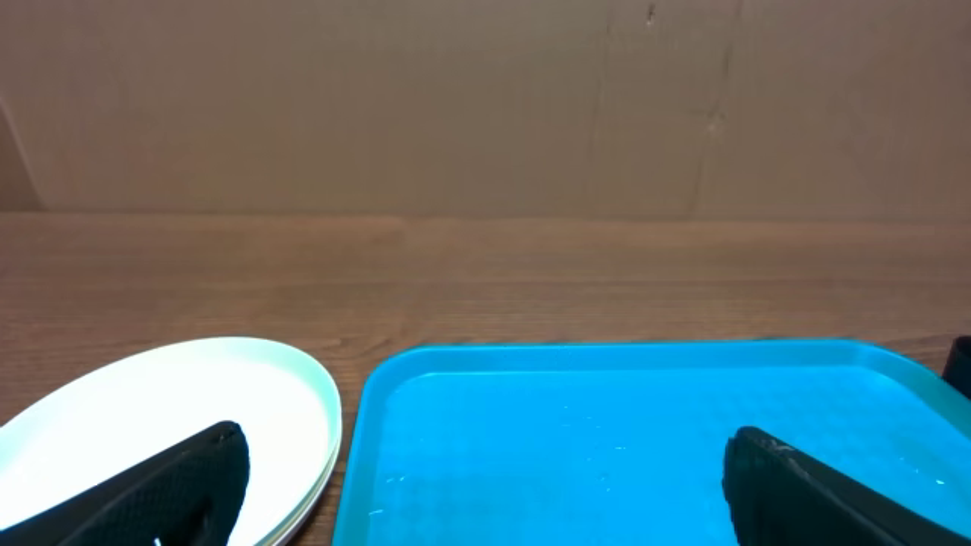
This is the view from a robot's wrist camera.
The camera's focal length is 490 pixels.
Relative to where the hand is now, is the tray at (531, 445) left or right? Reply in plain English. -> That's right.
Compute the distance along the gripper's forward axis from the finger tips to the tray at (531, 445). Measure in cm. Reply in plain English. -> I'd say 15.6 centimeters.
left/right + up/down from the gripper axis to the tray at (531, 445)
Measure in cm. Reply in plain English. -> Move 2.8 centimeters to the right and 15.6 centimeters down.
